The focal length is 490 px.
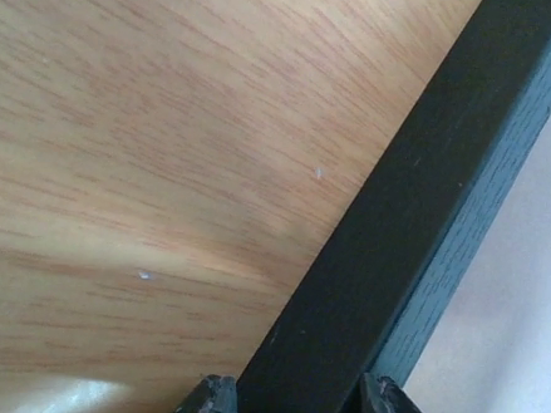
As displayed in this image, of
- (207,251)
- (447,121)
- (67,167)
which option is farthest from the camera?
(447,121)

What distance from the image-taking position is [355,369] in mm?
88

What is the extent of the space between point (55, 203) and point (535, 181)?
0.483 ft

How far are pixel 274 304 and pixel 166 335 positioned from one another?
0.026m

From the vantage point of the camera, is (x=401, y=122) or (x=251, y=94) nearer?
(x=251, y=94)

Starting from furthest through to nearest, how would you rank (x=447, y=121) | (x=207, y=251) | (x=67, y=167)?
(x=447, y=121)
(x=207, y=251)
(x=67, y=167)

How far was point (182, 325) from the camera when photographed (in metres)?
0.090

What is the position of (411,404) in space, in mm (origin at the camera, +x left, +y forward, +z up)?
(-22, 76, -31)

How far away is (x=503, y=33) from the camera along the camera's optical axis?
0.119 m

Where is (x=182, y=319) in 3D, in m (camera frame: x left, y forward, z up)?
(0.017, 0.089, -0.021)

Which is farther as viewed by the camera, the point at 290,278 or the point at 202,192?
the point at 290,278

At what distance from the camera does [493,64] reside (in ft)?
0.377

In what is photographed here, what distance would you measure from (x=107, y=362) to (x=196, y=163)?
36mm

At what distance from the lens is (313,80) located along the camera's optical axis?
9.8 centimetres

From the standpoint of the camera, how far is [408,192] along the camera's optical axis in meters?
0.106

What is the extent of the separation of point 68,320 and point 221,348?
0.107 ft

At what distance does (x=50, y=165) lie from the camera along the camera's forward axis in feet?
0.222

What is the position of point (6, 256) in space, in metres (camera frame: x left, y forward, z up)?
(0.036, 0.066, -0.007)

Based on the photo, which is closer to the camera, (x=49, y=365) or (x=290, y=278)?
(x=49, y=365)

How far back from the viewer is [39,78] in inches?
2.54

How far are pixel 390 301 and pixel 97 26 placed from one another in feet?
0.221

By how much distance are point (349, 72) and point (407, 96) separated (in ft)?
0.079

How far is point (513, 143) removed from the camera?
10.6 cm
